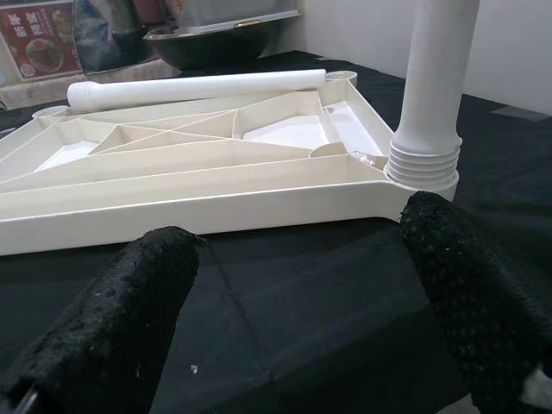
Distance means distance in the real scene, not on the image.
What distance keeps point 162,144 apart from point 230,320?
23.7 centimetres

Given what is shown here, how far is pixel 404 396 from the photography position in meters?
0.19

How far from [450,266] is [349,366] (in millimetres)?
125

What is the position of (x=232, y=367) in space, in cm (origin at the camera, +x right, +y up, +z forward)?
(-2.4, -8.0, 17.4)

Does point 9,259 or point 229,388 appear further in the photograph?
point 9,259

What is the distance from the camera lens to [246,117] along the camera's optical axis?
0.43 meters

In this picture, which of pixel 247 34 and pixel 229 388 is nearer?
pixel 229 388

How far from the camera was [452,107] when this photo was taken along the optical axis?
0.698 feet

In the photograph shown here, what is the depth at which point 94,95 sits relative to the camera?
0.46m

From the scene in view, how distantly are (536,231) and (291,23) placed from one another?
73.5 centimetres

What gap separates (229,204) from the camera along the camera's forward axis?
25.0cm

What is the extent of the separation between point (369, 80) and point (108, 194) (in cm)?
45.0

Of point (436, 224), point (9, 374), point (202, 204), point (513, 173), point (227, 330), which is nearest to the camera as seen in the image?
point (9, 374)

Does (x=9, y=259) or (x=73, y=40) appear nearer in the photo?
(x=9, y=259)

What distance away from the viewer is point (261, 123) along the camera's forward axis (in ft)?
1.45

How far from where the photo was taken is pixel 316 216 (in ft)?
0.84

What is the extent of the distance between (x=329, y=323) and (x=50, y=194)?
0.25 m

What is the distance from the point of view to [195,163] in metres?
0.34

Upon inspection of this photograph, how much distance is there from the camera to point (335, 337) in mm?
184

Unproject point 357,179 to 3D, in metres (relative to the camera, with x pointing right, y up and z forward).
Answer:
(0.060, 0.022, 0.275)

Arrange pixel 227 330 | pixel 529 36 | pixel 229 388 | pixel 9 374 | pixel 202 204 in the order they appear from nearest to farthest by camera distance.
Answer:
pixel 9 374 < pixel 229 388 < pixel 227 330 < pixel 202 204 < pixel 529 36

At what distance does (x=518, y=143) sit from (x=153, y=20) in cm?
89.1

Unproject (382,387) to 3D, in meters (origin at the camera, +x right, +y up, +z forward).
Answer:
(0.055, -0.096, 0.187)
